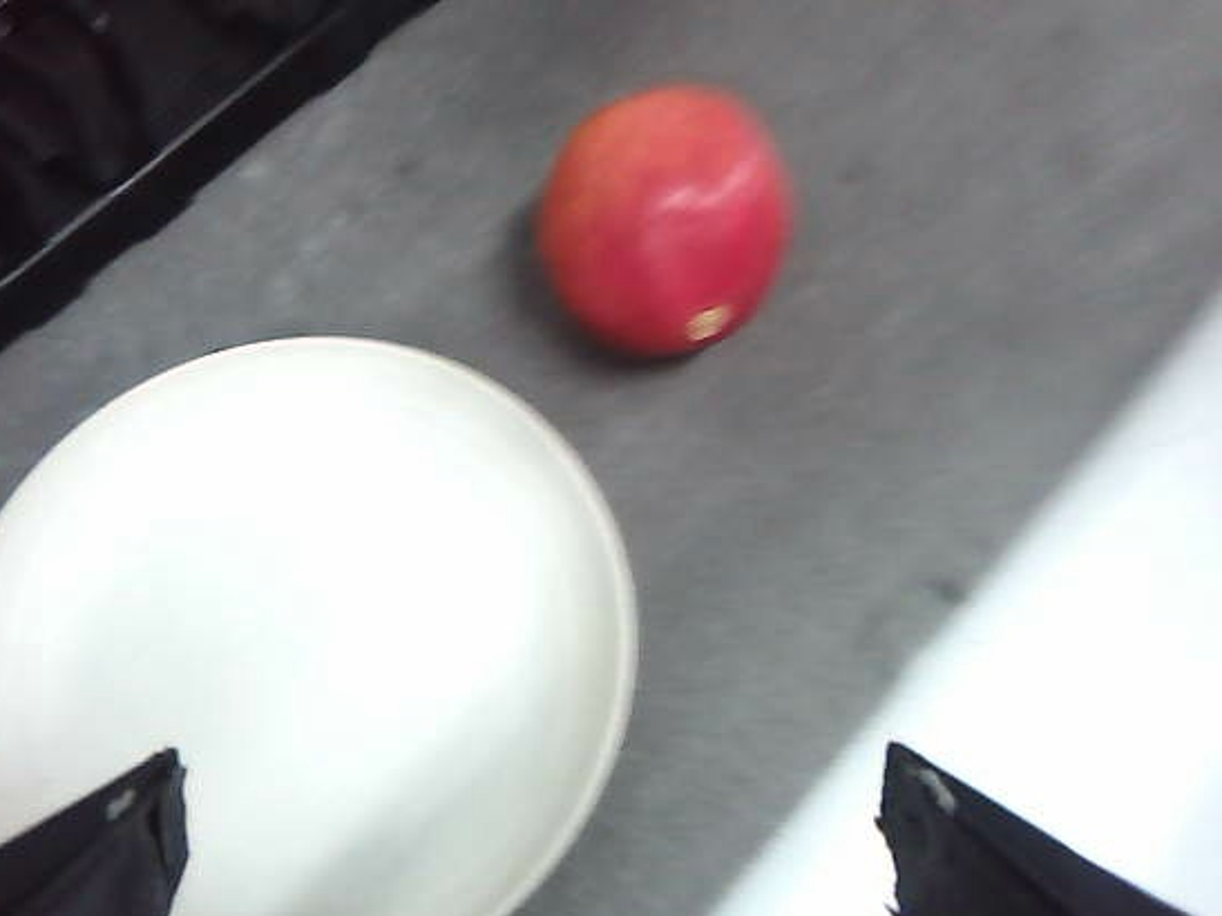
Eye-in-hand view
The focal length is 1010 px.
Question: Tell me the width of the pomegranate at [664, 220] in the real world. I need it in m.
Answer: Around 0.082 metres, I'd say.

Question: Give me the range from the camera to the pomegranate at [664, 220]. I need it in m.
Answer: Around 0.303 metres.

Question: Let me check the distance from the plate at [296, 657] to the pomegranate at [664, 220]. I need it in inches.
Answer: The distance is about 7.0 inches.

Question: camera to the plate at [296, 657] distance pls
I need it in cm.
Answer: Its depth is about 32.5 centimetres.

